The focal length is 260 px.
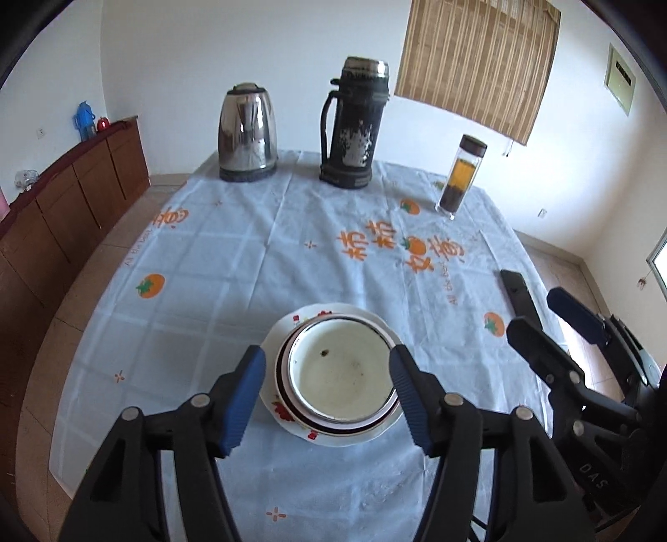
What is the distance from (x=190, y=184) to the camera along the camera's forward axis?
560 mm

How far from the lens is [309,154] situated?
0.72m

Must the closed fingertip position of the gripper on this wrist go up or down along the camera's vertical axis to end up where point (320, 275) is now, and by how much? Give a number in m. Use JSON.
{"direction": "up", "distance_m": 0.049}

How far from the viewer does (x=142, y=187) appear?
1.87 metres

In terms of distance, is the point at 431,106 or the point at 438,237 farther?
the point at 431,106

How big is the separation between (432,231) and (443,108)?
1.55 metres

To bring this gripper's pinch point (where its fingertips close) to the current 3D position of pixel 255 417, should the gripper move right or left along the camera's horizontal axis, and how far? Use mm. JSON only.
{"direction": "left", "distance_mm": 83}

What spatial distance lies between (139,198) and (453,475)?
272.9 cm

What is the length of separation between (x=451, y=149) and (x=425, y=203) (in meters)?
1.47

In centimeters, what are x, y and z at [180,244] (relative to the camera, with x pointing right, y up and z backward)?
(-27.7, 7.7, -42.3)

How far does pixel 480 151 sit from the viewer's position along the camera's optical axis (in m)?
0.43

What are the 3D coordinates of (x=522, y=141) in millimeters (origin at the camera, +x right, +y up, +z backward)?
(1596, 1162, -1358)

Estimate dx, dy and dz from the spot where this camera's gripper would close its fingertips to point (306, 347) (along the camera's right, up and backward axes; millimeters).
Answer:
(-21, -31, -130)

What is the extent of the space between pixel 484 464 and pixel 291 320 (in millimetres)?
339

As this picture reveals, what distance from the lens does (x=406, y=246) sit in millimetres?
484

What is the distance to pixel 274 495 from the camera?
205mm

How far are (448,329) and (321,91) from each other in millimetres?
1754

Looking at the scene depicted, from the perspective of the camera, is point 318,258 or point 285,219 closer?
point 318,258

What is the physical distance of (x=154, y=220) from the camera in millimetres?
460

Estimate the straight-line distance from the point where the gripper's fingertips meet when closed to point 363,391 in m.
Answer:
0.16

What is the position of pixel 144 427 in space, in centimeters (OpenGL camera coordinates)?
(-6.4, -5.0, -6.2)

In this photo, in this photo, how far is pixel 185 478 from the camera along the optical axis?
45mm

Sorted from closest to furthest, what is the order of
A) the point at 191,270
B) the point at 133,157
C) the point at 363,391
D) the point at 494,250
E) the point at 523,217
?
1. the point at 363,391
2. the point at 191,270
3. the point at 494,250
4. the point at 133,157
5. the point at 523,217

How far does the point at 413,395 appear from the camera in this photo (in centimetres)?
8.3

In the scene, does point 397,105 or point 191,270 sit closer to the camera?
point 191,270

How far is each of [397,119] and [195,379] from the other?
1.91 meters

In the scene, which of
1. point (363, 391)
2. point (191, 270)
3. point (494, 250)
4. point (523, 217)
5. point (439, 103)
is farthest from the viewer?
point (523, 217)
